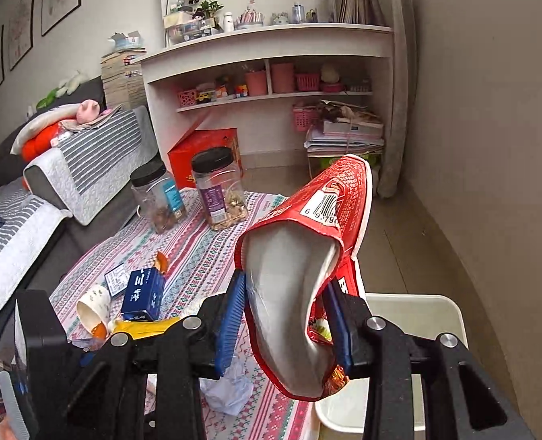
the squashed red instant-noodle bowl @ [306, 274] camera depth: 10.2 cm.
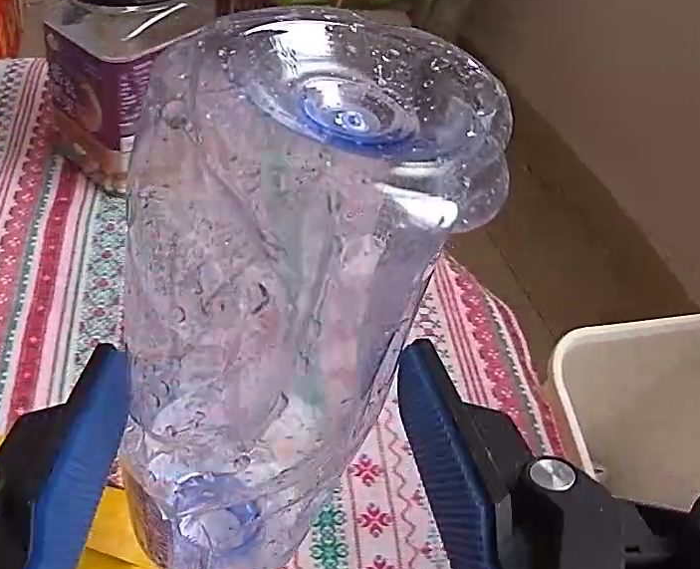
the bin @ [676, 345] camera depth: 45.8 cm.
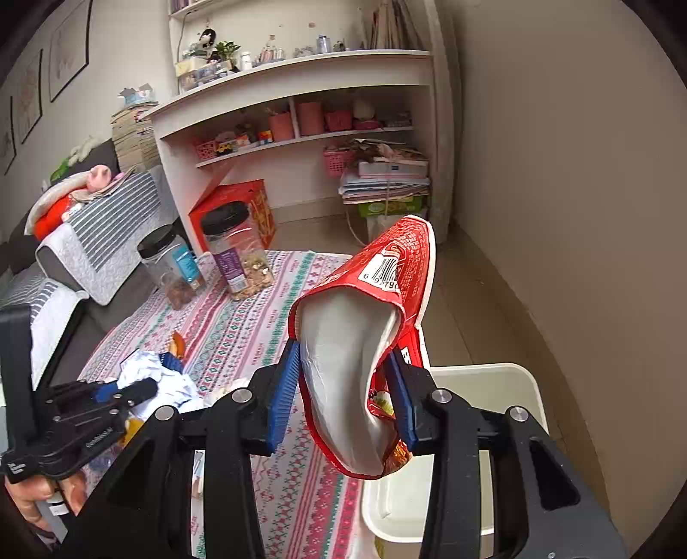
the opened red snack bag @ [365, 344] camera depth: 9.9 cm.
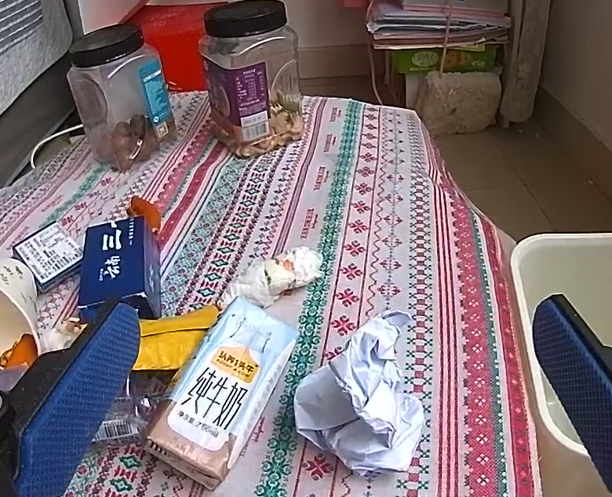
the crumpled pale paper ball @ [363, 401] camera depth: 23.1 cm.
